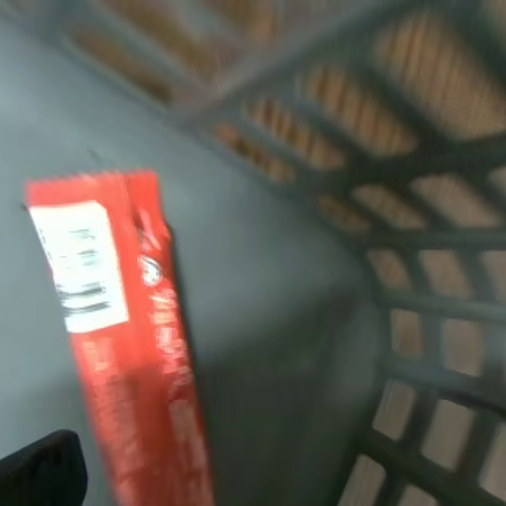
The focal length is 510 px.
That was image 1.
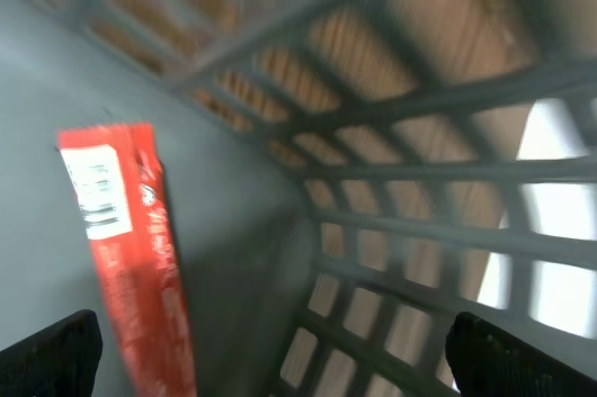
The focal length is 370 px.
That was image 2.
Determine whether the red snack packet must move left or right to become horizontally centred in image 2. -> right
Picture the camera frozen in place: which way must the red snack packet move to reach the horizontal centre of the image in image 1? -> right
